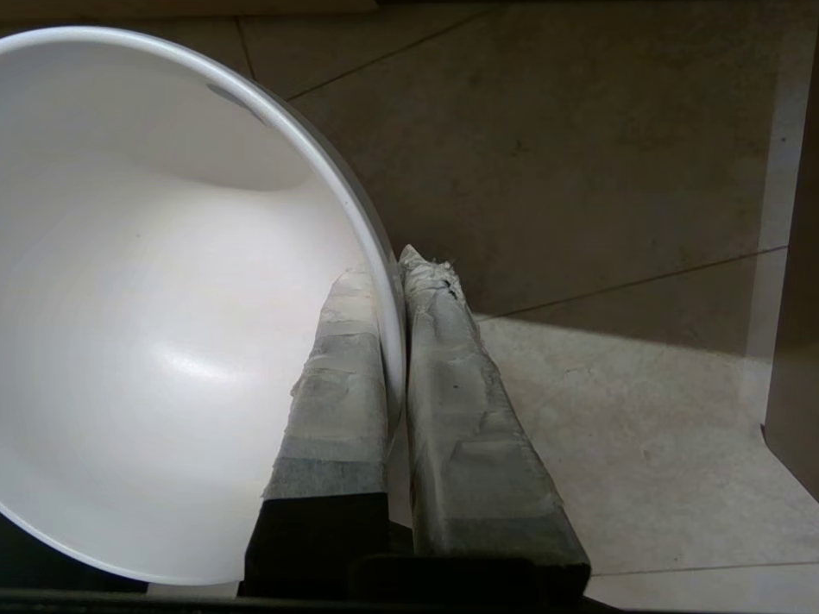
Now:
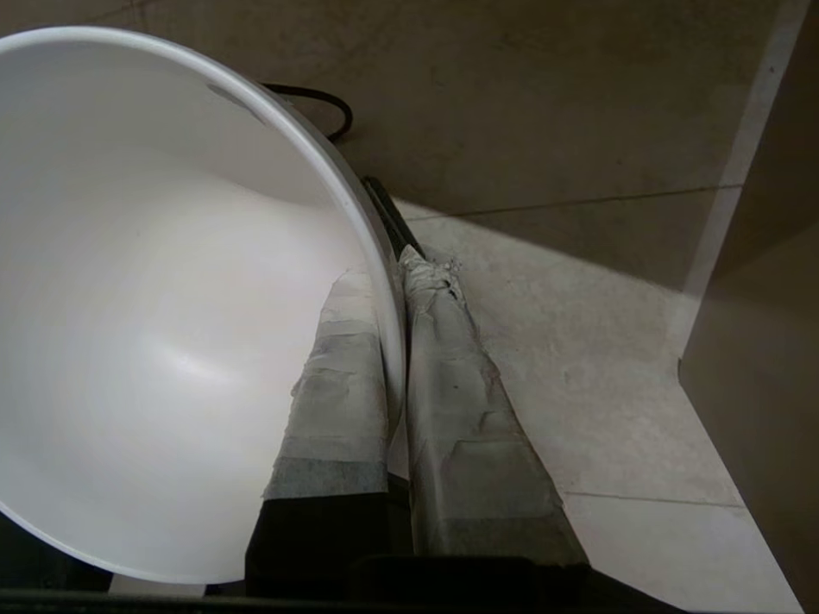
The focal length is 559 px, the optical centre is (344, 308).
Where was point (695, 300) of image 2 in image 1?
[763, 363]
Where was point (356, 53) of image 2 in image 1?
[375, 178]
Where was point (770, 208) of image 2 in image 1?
out of view
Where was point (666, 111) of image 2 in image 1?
[690, 190]
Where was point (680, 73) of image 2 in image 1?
[695, 154]
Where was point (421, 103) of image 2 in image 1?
[448, 215]
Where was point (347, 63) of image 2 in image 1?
[368, 189]
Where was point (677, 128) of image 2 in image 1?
[704, 204]
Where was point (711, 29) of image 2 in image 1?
[716, 111]
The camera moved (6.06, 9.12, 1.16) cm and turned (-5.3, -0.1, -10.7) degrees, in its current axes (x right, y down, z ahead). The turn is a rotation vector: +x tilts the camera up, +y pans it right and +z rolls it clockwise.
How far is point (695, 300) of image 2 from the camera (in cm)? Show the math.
In image 1: (763, 363)
Lens distortion: small
With the camera's turn undone = (763, 363) rotated by (5.3, 0.1, 10.7) degrees = (747, 387)
Parallax in y = 387 − 300 = 87 px
Pixels from centre = 387 − 308 = 79 px
Depth = (focal length × move down − pixels from centre × move ahead) / parallax = (559 × 9.12 − 79 × 1.16) / 87 = (5098.08 − 91.64) / 87 = 5006.44 / 87 = 57.5 cm
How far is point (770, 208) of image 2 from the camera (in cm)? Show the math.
In image 1: out of view, so can't triangulate
Depth by eye ≈ 41.7 cm
